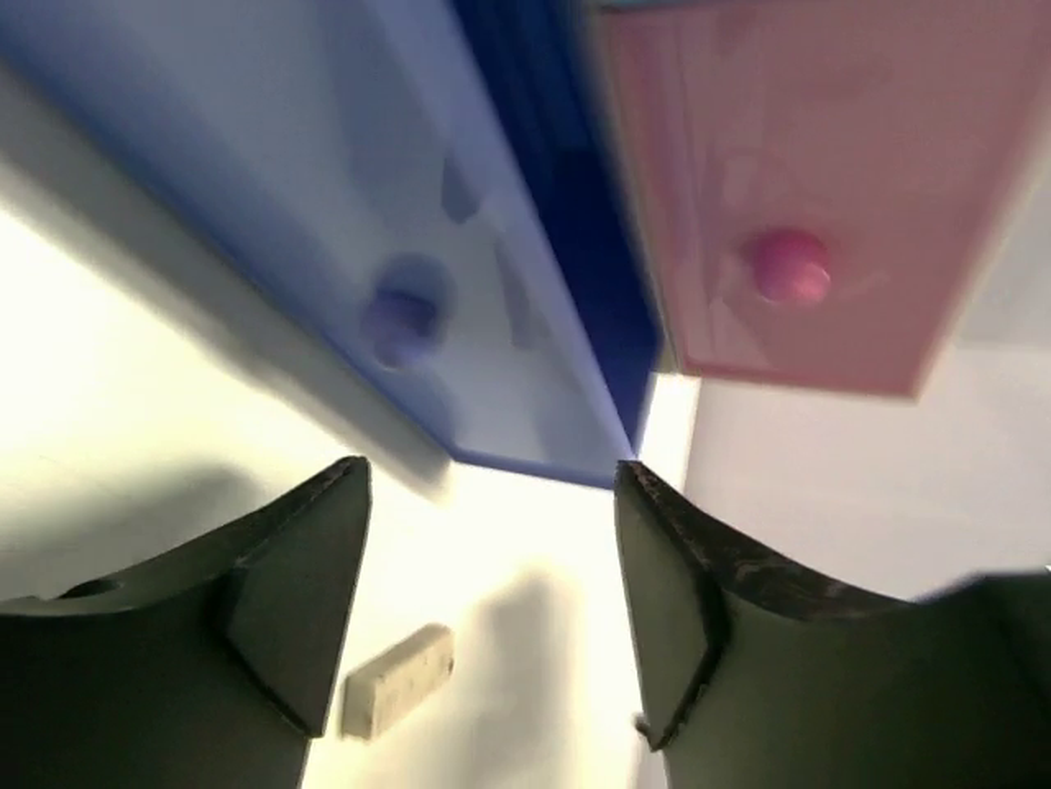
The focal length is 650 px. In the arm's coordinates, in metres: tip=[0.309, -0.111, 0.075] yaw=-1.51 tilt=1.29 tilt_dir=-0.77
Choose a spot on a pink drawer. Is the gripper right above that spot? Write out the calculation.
Pink drawer: at (826, 152)
Spot straight below the gripper: (283, 448)
Gap right in the image: about 0.026 m
Gap up in the image: about 0.072 m
Image right, in the arm's axes = (cos(yaw), sin(yaw)) = (cos(-1.51), sin(-1.51)) = (0.061, -0.998)
Image up, in the arm's axes = (-sin(yaw), cos(yaw)) = (0.998, 0.061)
Move = gap right * image right + gap up * image up = 0.026 * (0.061, -0.998) + 0.072 * (0.998, 0.061) = (0.073, -0.022) m
New position = tip + move = (0.309, -0.111) + (0.073, -0.022) = (0.382, -0.133) m
Distance to move = sqrt(0.073^2 + (-0.022)^2) = 0.076 m
Lined up (within 0.02 m)? 0.076 >= 0.02, so no
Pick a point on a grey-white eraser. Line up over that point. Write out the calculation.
Grey-white eraser: at (396, 681)
Spot straight below the gripper: (283, 448)
Gap right in the image: about 0.039 m
Gap up in the image: about -0.091 m
Image right, in the arm's axes = (cos(yaw), sin(yaw)) = (cos(-1.51), sin(-1.51)) = (0.061, -0.998)
Image up, in the arm's axes = (-sin(yaw), cos(yaw)) = (0.998, 0.061)
Move = gap right * image right + gap up * image up = 0.039 * (0.061, -0.998) + (-0.091) * (0.998, 0.061) = (-0.088, -0.044) m
New position = tip + move = (0.309, -0.111) + (-0.088, -0.044) = (0.221, -0.155) m
Distance to move = sqrt((-0.088)^2 + (-0.044)^2) = 0.098 m
Lined up before the move (within 0.02 m)? 0.098 >= 0.02, so no
